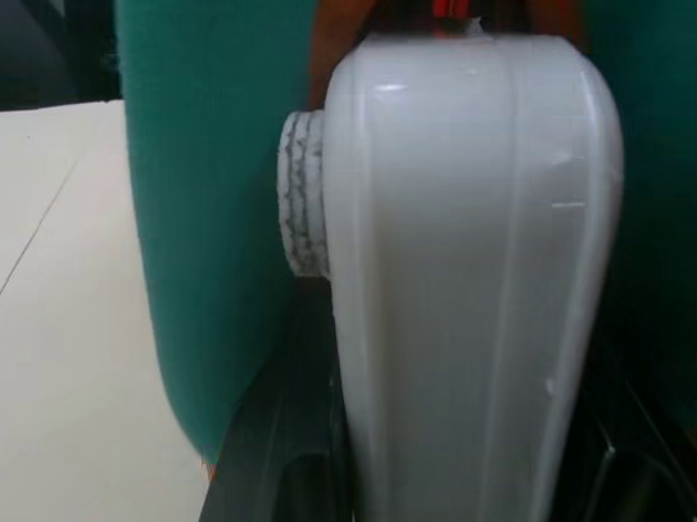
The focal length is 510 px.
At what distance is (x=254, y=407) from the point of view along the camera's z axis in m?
0.061

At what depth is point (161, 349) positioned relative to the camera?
7.7 cm

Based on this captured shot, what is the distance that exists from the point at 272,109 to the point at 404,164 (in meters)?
0.020

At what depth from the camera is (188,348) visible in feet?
0.245

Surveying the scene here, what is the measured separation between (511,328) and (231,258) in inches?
1.49

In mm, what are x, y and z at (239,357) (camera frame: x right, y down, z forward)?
(-16, 14, 73)

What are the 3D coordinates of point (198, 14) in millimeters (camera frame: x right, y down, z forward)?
(-18, -29, 60)

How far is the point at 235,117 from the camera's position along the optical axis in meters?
0.063

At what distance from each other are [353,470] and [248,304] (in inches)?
1.06

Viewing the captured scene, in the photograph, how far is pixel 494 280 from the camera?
0.053m

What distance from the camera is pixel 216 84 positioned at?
62 millimetres

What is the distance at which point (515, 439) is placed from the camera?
0.192 feet

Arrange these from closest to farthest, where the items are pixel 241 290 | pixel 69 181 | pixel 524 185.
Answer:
1. pixel 524 185
2. pixel 241 290
3. pixel 69 181

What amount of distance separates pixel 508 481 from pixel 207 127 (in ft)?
0.188

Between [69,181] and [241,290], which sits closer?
[241,290]

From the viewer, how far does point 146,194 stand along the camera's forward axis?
0.067 meters

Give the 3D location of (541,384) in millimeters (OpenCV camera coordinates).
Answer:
(22, 14, 56)

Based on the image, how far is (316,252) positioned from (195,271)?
18 mm

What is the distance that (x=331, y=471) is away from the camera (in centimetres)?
5.6

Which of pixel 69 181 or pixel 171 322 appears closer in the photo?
pixel 171 322

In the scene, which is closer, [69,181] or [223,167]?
[223,167]

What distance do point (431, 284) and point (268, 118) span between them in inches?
1.14

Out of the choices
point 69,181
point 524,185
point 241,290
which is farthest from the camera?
point 69,181
